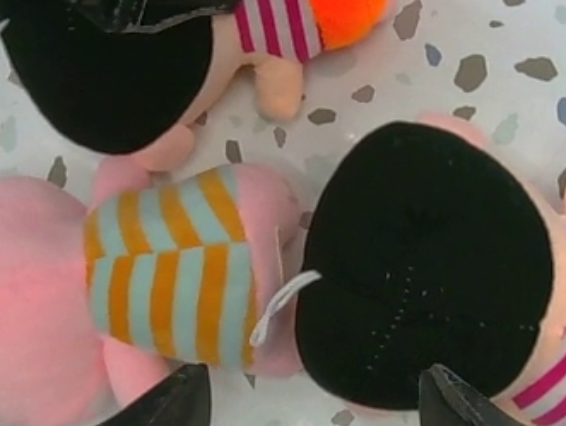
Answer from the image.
### Compute the depth of the point at x=260, y=194 in camera coordinates. Report lengths in cm. Use a full sentence.
The camera depth at the point at x=260, y=194 is 27.1 cm.

### Is it the pig @ x=12, y=298 or the point at x=19, y=132 that's closer to the camera? Use a full sentence.
Between the pig @ x=12, y=298 and the point at x=19, y=132, the one closer to the camera is the pig @ x=12, y=298.

### Which one is deeper in the image, the point at x=370, y=147 or the point at x=257, y=17? Use a full sentence.
Of the point at x=257, y=17 and the point at x=370, y=147, the more distant from the viewpoint is the point at x=257, y=17.

### For this image, determine the depth of the point at x=5, y=349. Report lengths in cm. Use a full sentence.
The estimated depth of the point at x=5, y=349 from the camera is 26.2 cm.

### The point at x=35, y=257: less than 20 cm from camera? Write 1 for yes and 0 for no.
0

### Depth of the point at x=221, y=373 from the viewer? Report lengths in cm. Use a full sentence.
Relative to the camera, the point at x=221, y=373 sits at a depth of 32.7 cm.

